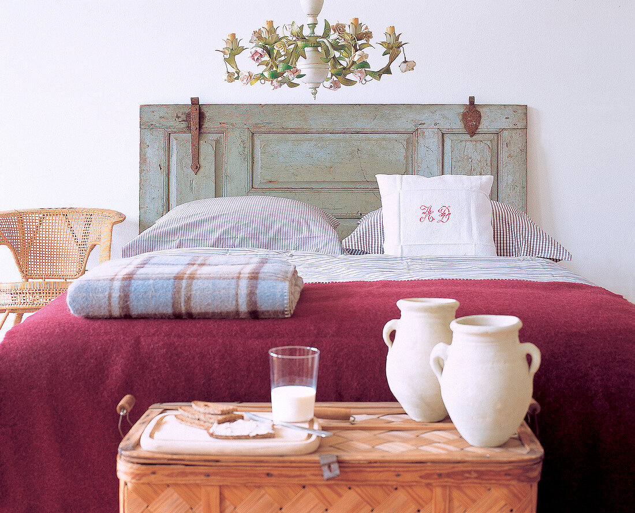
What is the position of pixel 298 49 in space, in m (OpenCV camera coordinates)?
(-0.06, -0.69, 2.07)

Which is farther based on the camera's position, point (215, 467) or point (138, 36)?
point (138, 36)

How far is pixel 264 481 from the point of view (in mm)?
861

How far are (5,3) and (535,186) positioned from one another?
112 inches

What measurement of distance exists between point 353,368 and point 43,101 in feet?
8.74

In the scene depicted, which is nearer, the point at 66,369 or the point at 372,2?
the point at 66,369

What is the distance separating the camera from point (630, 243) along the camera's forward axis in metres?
3.17

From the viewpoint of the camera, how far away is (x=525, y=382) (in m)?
0.88

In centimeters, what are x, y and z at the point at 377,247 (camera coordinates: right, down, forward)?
(24, -4, 251)

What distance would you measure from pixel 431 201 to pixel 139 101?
1626 mm

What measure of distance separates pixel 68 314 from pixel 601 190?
2709 millimetres

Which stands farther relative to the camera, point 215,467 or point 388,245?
point 388,245

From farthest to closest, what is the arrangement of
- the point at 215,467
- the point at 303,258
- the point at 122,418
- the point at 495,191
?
1. the point at 495,191
2. the point at 303,258
3. the point at 122,418
4. the point at 215,467

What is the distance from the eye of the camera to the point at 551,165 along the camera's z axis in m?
3.14

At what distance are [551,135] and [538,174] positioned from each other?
0.67ft

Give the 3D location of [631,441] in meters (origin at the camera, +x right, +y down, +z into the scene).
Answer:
(0.55, 0.33, 1.10)

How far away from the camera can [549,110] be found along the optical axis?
10.2 feet

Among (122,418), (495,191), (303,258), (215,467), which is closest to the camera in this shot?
(215,467)

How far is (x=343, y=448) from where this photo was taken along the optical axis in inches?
35.2

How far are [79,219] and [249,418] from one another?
2335 mm

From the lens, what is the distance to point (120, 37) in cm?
315

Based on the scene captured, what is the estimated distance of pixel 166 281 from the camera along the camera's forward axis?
1244 mm

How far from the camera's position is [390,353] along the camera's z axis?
3.35ft
